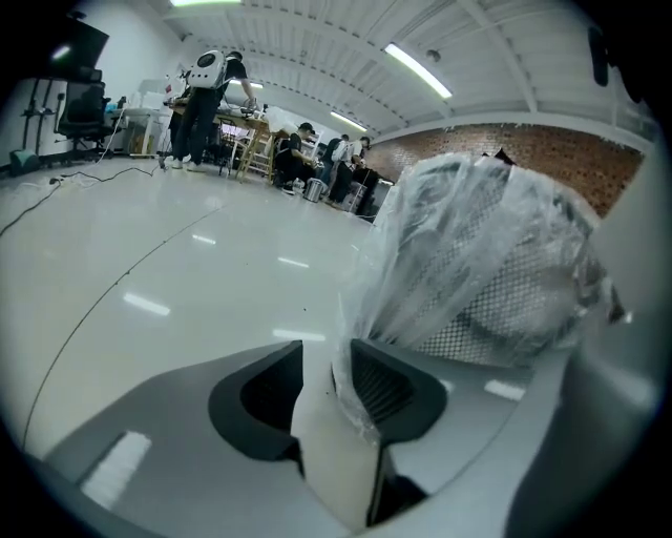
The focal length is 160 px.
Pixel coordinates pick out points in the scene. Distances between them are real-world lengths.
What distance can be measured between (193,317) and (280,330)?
0.134 metres

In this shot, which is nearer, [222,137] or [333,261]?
[333,261]

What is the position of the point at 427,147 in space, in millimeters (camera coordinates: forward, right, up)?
(2433, 1935, 2385)

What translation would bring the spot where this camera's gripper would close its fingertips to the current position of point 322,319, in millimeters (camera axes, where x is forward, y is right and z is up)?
(188, -24, -50)

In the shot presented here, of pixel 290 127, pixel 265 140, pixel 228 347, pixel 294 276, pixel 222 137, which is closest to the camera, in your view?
pixel 228 347

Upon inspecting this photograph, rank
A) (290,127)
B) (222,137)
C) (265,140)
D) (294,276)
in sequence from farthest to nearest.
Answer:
(265,140) > (222,137) > (290,127) > (294,276)

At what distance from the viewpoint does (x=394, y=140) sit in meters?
3.494

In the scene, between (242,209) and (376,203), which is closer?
(242,209)

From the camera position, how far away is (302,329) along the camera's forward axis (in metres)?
0.258

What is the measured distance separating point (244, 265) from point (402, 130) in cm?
506.3

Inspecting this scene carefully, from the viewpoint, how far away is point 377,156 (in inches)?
163.48

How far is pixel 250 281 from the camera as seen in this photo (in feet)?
0.999

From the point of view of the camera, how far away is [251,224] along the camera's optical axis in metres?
0.575

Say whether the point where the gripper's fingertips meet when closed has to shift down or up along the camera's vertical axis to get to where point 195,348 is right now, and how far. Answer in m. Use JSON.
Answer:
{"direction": "down", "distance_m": 0.049}

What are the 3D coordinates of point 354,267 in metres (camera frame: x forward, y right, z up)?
(0.604, 0.089, -0.003)

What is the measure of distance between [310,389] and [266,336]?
0.319 ft

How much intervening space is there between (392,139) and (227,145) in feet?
14.761

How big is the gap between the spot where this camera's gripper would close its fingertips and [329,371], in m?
0.140

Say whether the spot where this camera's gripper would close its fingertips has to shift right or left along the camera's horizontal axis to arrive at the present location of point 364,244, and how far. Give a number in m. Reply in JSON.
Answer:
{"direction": "right", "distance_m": 0.218}

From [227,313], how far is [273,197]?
144.2 cm

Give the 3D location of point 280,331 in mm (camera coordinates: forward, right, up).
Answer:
(235, -80, -103)

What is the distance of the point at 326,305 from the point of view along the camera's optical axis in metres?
0.340

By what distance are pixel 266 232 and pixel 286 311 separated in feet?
1.263

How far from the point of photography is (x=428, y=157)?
240.0 cm

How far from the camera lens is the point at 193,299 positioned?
204mm

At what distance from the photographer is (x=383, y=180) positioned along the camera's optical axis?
10.505 feet

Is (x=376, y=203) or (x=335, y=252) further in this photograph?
(x=376, y=203)
